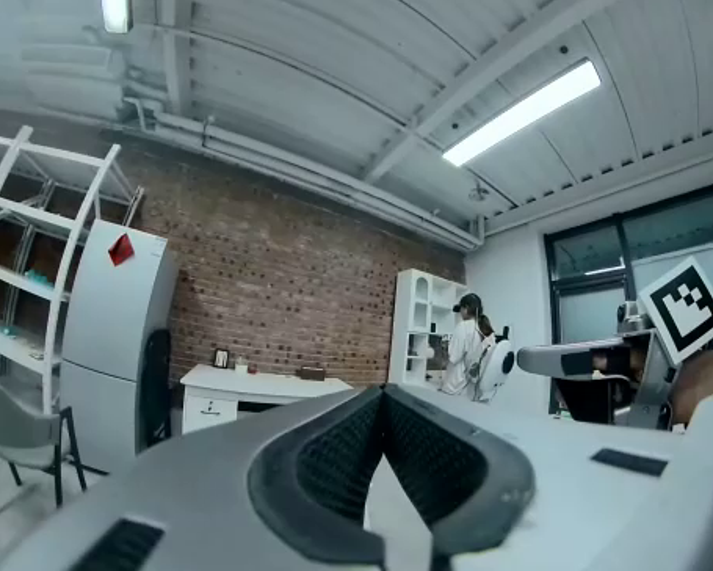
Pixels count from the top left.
What's the distance from my viewpoint to the spot at (481, 80), in feet? Leave out the unit.
Answer: 3.4
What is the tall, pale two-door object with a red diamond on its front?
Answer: A refrigerator
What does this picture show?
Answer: A wide-angle view past a dark gripper into a room with a brick wall, white furniture, a refrigerator and a person standing near a shelf.
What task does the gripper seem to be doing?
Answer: No clear task is under way, as the gripper isn't visibly holding anything.
Looking at this photo, what's the depth of the desk at (257, 385), in feet? Leave out the unit.
Answer: 4.9
The spot at (459, 270) farther than the spot at (535, 312) by, in feet? Leave out the unit.
Answer: 3.1
Please determine how far apart the desk at (257, 385) and the spot at (332, 364) are. I need it in feet. Leave out the unit.
Answer: 2.7
